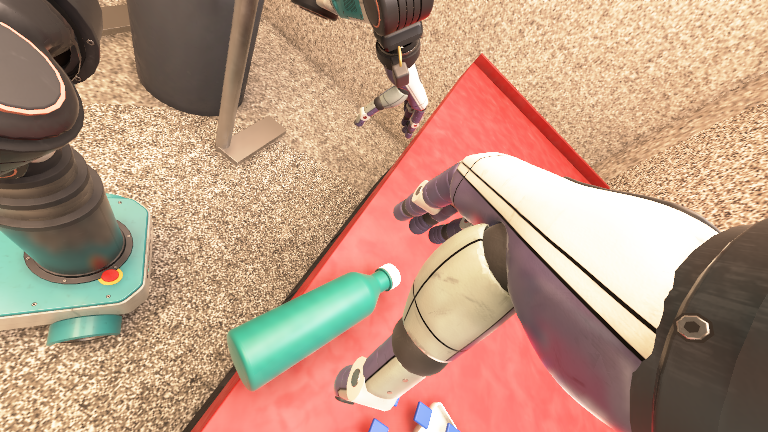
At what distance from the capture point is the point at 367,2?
0.340m

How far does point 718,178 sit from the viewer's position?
39.63 inches

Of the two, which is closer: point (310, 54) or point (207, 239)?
point (207, 239)

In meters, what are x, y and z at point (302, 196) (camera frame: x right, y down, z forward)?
(-0.416, -0.100, 1.424)

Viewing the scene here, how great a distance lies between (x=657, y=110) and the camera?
136.2 cm

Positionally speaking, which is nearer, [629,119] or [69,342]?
[69,342]

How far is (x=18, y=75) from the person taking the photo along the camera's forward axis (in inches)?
6.68

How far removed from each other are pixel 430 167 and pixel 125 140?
1243 mm

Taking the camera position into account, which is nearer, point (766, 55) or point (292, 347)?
point (292, 347)

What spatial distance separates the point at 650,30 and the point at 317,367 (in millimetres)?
1803

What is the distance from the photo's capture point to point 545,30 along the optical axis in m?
1.345

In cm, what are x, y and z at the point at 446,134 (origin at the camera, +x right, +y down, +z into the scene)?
(16.4, -21.3, 72.9)

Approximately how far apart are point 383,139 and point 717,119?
64.50 inches

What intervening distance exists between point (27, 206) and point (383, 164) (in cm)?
156.8

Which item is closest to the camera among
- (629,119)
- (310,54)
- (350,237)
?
(350,237)

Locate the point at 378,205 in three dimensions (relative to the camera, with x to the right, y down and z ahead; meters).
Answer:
(-0.010, -0.018, 0.485)

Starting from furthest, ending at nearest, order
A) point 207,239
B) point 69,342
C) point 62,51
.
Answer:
point 207,239 → point 69,342 → point 62,51

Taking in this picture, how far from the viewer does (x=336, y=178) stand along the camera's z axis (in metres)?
1.599

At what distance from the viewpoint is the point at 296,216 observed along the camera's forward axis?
4.447 ft

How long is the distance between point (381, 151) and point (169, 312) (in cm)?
143.5

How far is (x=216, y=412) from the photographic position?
25.8cm

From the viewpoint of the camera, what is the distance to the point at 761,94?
1096 mm

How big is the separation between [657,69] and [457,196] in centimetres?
180.9
